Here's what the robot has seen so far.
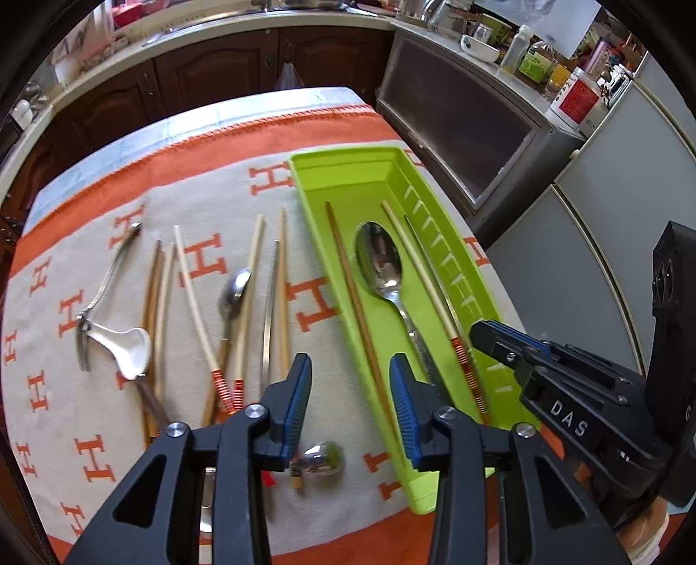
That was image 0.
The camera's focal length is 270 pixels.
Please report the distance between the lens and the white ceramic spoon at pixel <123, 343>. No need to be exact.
Roughly 166 mm from the viewpoint.
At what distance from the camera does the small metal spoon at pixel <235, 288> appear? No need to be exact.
198 mm from the camera.
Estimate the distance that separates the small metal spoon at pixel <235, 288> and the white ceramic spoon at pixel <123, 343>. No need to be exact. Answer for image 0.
115 mm or so.
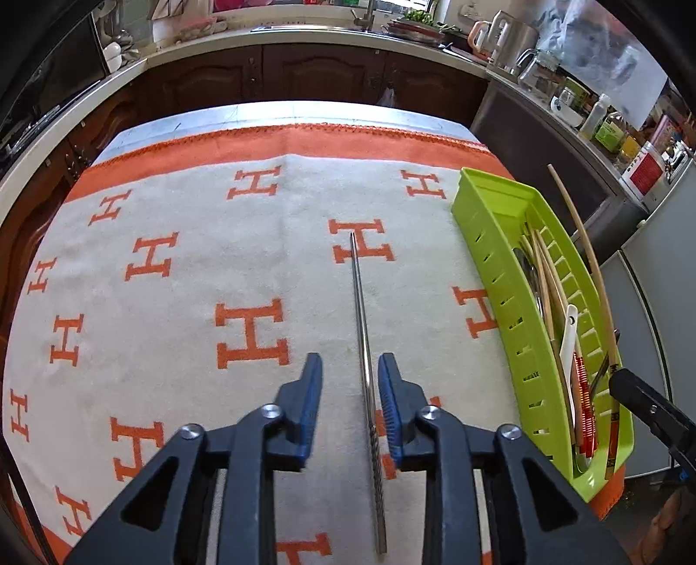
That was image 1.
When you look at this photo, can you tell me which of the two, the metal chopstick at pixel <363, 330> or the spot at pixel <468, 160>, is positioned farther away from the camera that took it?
The spot at pixel <468, 160>, by depth.
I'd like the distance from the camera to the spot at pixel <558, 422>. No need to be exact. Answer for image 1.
That's 114 mm.
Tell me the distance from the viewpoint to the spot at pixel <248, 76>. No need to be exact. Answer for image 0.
Maybe 559 mm.
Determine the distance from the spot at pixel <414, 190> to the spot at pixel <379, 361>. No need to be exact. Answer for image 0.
Close to 165 mm.
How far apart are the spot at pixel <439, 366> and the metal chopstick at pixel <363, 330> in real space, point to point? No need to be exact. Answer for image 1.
My estimate is 56 mm.
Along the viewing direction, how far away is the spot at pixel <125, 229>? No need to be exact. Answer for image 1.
The camera is 183 mm from the spot at pixel <125, 229>.
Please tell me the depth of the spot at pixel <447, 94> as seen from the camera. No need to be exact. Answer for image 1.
Estimated at 681 mm.
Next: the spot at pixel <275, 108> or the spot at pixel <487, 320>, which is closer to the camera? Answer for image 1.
The spot at pixel <487, 320>, it seems.
